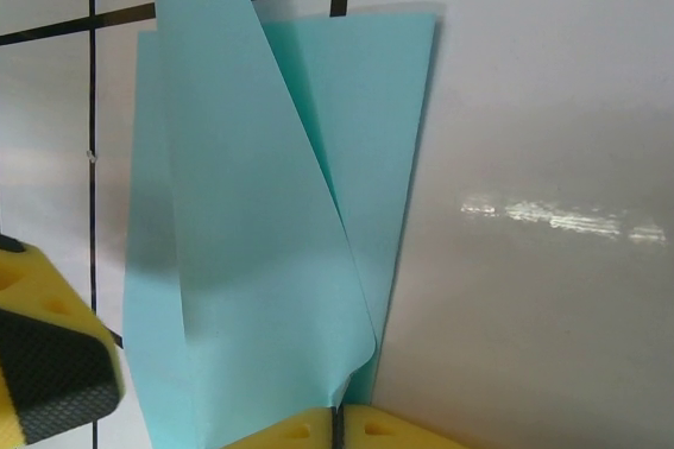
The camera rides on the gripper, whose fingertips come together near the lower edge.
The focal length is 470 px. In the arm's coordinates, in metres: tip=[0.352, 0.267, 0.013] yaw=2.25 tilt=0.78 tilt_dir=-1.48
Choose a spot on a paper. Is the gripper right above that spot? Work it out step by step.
Paper: pixel (285, 302)
Where the gripper would land: (347, 427)
Error right in the picture ≈ -0.011 m
Error up in the picture ≈ 0.025 m
Picture right, in the arm's axes = (cos(yaw), sin(yaw)) = (cos(2.25), sin(2.25)) = (-0.628, 0.778)
Picture up, in the arm's axes = (-sin(yaw), cos(yaw)) = (-0.778, -0.628)
Move = error right × picture right + error up × picture up = -0.011 × (-0.628, 0.778) + 0.025 × (-0.778, -0.628) = (-0.013, -0.024) m
New position = tip + move = (0.352, 0.267) + (-0.013, -0.024) = (0.339, 0.243) m
Distance to move = √((-0.013)² + (-0.024)²) = 0.027 m
Lined up (within 0.02 m)? 0.027 ≥ 0.02, so no
